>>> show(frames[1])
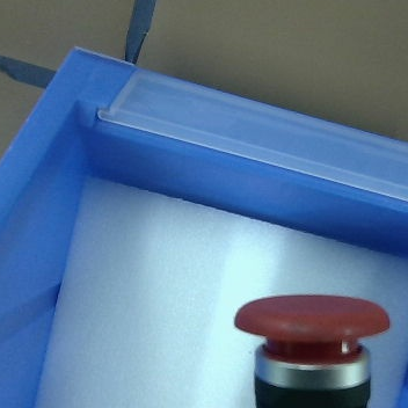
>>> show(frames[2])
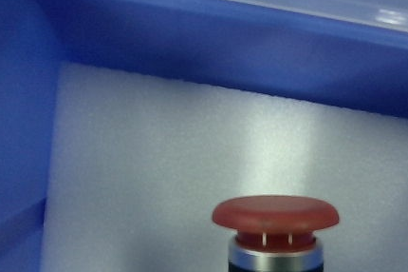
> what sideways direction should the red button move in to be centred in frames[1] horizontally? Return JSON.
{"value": "left"}
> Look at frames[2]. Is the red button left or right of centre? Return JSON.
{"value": "right"}
